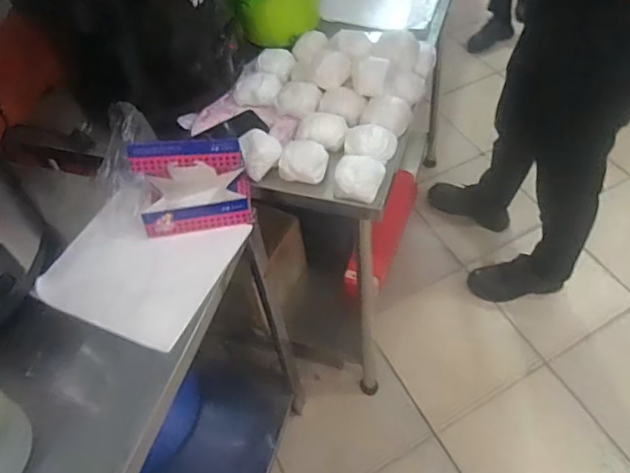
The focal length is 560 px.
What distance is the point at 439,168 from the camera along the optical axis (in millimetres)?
2166

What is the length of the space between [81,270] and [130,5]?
470mm

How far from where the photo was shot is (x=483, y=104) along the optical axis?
2.595 metres

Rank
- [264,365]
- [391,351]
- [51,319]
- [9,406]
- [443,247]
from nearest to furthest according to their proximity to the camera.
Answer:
[9,406], [51,319], [264,365], [391,351], [443,247]

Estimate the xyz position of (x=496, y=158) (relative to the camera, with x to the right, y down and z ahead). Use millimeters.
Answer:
(565, -245, 1664)

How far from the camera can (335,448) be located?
1.561m

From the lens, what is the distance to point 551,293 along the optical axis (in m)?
1.727

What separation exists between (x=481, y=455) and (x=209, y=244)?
102.8 centimetres

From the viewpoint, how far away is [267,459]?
4.686 feet

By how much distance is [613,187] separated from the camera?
2050 millimetres

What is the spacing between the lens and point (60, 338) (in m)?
0.975

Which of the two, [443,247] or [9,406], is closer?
[9,406]

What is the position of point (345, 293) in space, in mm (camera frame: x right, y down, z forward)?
(93, 158, 1639)

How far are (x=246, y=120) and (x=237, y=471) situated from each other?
2.735 ft

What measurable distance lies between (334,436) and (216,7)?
1.136m

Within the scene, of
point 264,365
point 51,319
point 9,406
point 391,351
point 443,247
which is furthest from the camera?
point 443,247

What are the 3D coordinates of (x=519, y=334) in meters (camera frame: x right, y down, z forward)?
(0.630, 0.293, 1.695)

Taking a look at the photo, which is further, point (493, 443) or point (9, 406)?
point (493, 443)

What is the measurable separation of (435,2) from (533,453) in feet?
3.922

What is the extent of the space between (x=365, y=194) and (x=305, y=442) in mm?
861

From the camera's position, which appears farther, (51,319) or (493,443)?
(493,443)

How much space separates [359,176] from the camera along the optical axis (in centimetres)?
97.5

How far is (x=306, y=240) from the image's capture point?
5.299 ft
